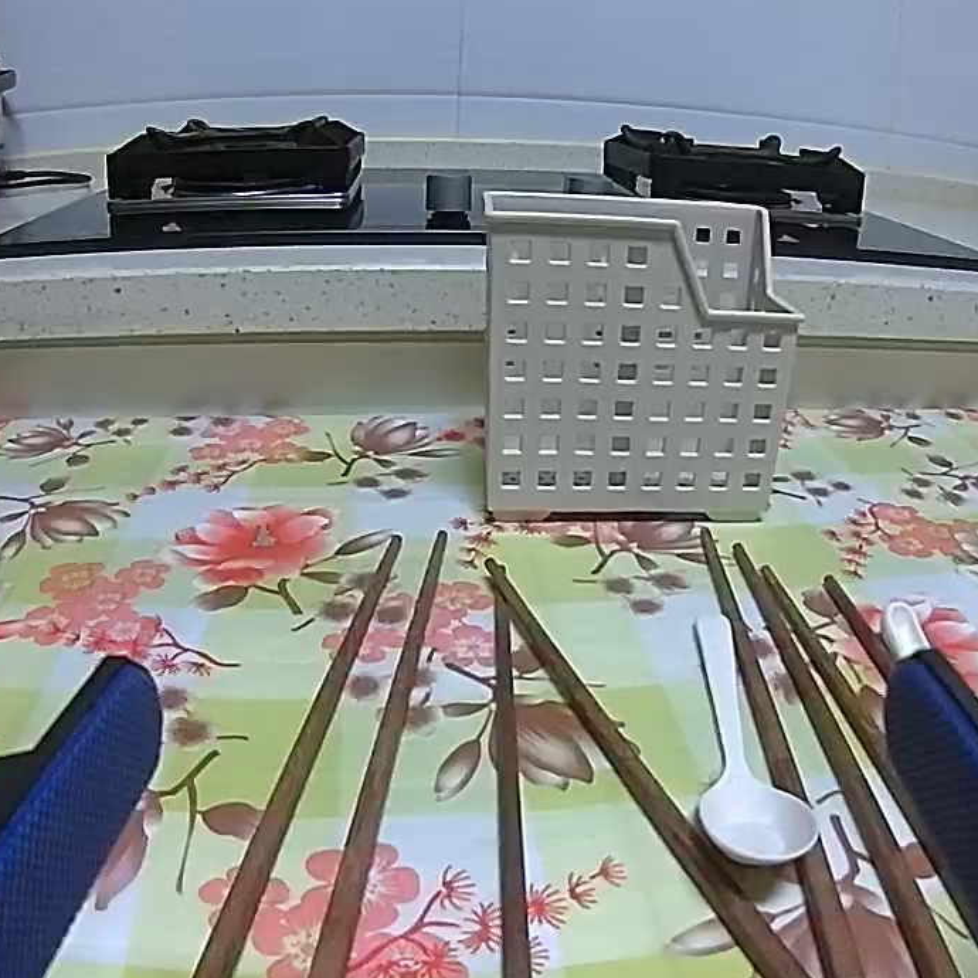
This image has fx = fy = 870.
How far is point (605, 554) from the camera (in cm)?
39.6
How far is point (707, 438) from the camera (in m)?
0.409
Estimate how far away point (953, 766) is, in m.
0.089
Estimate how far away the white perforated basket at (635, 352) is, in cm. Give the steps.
True span ≈ 14.3 cm
Edges: (489, 355), (795, 358)
Span in the image = sqrt((795 - 489)^2 + (358 - 355)^2) = 306 px
Depth = focal length * true span / span in the image = 870 * 14.3 / 306 = 40.7 cm
